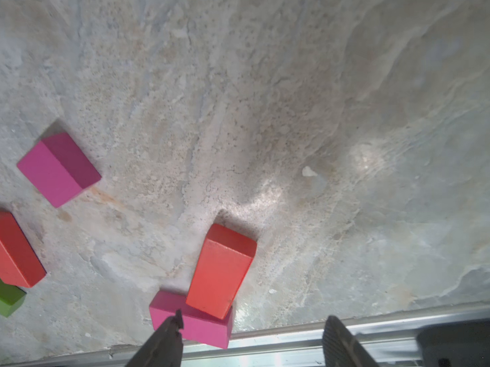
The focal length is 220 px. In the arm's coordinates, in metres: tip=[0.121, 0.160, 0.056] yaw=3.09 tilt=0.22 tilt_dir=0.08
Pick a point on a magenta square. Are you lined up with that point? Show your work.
Magenta square: pixel (208, 330)
Where the gripper would land: (270, 246)
Offset right in the picture ≈ -0.040 m
Offset up in the picture ≈ -0.066 m
Picture right, in the arm's axes = (cos(yaw), sin(yaw)) = (cos(3.09), sin(3.09)) = (-0.999, 0.052)
Picture up, in the arm's axes = (-sin(yaw), cos(yaw)) = (-0.052, -0.999)
Move = offset right * picture right + offset up * picture up = -0.040 * (-0.999, 0.052) + (-0.066) * (-0.052, -0.999) = (0.043, 0.064) m
New position = tip + move = (0.121, 0.160) + (0.043, 0.064) = (0.164, 0.224) m
Distance to move = sqrt(0.043^2 + 0.064^2) = 0.077 m
Lined up (within 0.02 m)? 0.077 >= 0.02, so no
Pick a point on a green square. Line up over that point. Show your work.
Green square: pixel (3, 297)
Where the gripper would land: (270, 246)
Offset right in the picture ≈ -0.245 m
Offset up in the picture ≈ -0.090 m
Picture right, in the arm's axes = (cos(yaw), sin(yaw)) = (cos(3.09), sin(3.09)) = (-0.999, 0.052)
Picture up, in the arm's axes = (-sin(yaw), cos(yaw)) = (-0.052, -0.999)
Move = offset right * picture right + offset up * picture up = -0.245 * (-0.999, 0.052) + (-0.090) * (-0.052, -0.999) = (0.249, 0.077) m
New position = tip + move = (0.121, 0.160) + (0.249, 0.077) = (0.370, 0.237) m
Distance to move = sqrt(0.249^2 + 0.077^2) = 0.261 m
Already lined up (within 0.02 m)? 0.261 >= 0.02, so no
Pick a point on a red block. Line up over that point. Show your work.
Red block: pixel (228, 251)
Where the gripper would land: (270, 246)
Offset right in the picture ≈ -0.022 m
Offset up in the picture ≈ 0.004 m
Picture right, in the arm's axes = (cos(yaw), sin(yaw)) = (cos(3.09), sin(3.09)) = (-0.999, 0.052)
Picture up, in the arm's axes = (-sin(yaw), cos(yaw)) = (-0.052, -0.999)
Move = offset right * picture right + offset up * picture up = -0.022 * (-0.999, 0.052) + 0.004 * (-0.052, -0.999) = (0.022, -0.005) m
New position = tip + move = (0.121, 0.160) + (0.022, -0.005) = (0.143, 0.155) m
Distance to move = sqrt(0.022^2 + (-0.005)^2) = 0.023 m
Already lined up (within 0.02 m)? 0.023 >= 0.02, so no
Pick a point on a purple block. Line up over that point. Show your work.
Purple block: pixel (57, 166)
Where the gripper would land: (270, 246)
Offset right in the picture ≈ -0.116 m
Offset up in the picture ≈ 0.044 m
Picture right, in the arm's axes = (cos(yaw), sin(yaw)) = (cos(3.09), sin(3.09)) = (-0.999, 0.052)
Picture up, in the arm's axes = (-sin(yaw), cos(yaw)) = (-0.052, -0.999)
Move = offset right * picture right + offset up * picture up = -0.116 * (-0.999, 0.052) + 0.044 * (-0.052, -0.999) = (0.114, -0.050) m
New position = tip + move = (0.121, 0.160) + (0.114, -0.050) = (0.235, 0.110) m
Distance to move = sqrt(0.114^2 + (-0.050)^2) = 0.124 m
Already lined up (within 0.02 m)? 0.124 >= 0.02, so no
